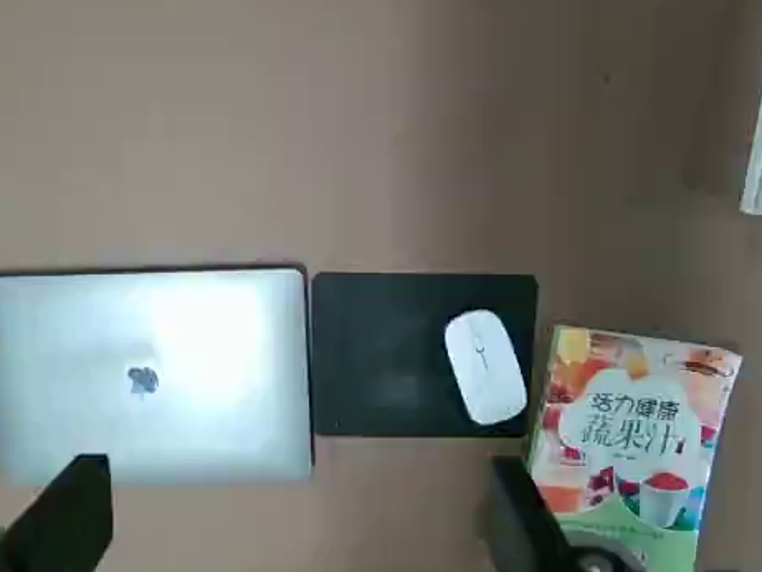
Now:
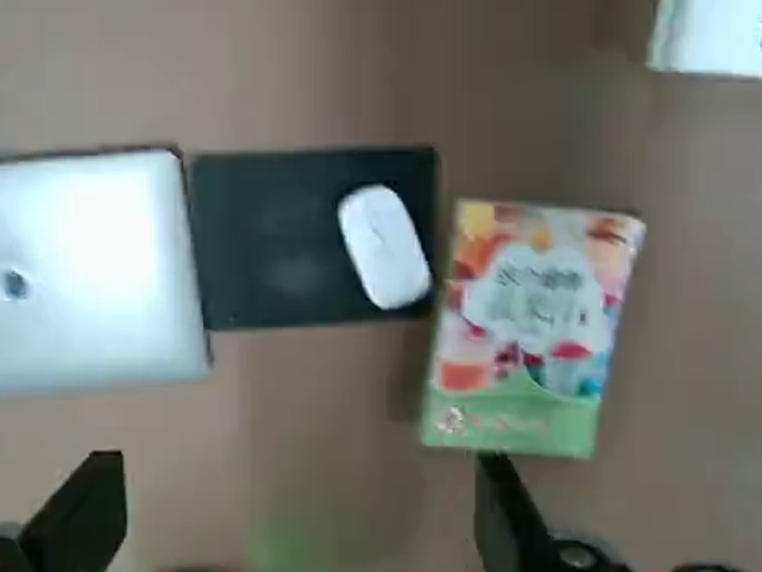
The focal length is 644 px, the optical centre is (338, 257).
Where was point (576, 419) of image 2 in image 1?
[673, 552]
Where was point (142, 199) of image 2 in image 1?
[268, 310]
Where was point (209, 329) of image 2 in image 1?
[315, 433]
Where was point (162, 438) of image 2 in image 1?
[259, 538]
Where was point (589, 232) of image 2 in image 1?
[685, 363]
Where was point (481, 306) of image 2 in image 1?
[577, 429]
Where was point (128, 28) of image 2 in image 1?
[271, 163]
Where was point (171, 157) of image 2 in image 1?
[297, 274]
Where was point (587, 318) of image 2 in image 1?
[684, 449]
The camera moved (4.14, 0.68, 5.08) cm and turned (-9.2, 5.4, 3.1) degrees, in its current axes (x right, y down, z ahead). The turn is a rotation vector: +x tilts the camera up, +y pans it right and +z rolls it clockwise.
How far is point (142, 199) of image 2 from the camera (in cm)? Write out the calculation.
Match in image 1: (268, 310)
Lens distortion: small
Corrected for the turn = (268, 310) rotated by (9.2, -5.4, -3.1) degrees = (206, 212)
Shift in x = 206 - 142 = 64 px
Pixels from centre = 206 - 338 = -132 px
Depth = (focal length × move right - pixels from centre × move ahead) / shift = (644 × 4.14 - (-132) × 5.08) / 64 = (2666.16 - (-670.56)) / 64 = 3336.72 / 64 = 52.1 cm
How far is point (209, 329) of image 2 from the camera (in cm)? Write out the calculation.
Match in image 1: (315, 433)
Lens distortion: small
Corrected for the turn = (315, 433) rotated by (9.2, -5.4, -3.1) degrees = (262, 329)
Shift in x = 262 - 209 = 53 px
Pixels from centre = 262 - 338 = -76 px
Depth = (focal length × move right - pixels from centre × move ahead) / shift = (644 × 4.14 - (-76) × 5.08) / 53 = (2666.16 - (-386.08)) / 53 = 3052.24 / 53 = 57.6 cm
